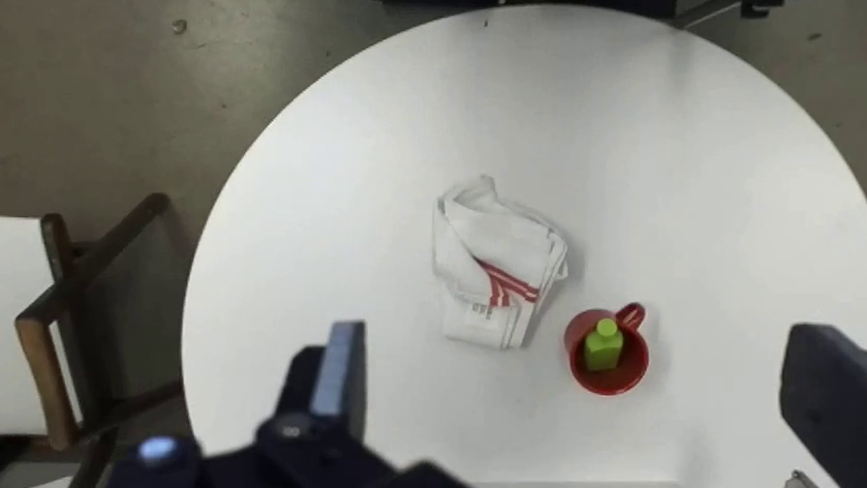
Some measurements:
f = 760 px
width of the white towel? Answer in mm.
159 millimetres.
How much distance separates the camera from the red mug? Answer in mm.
902 millimetres.
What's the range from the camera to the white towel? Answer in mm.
897 millimetres.
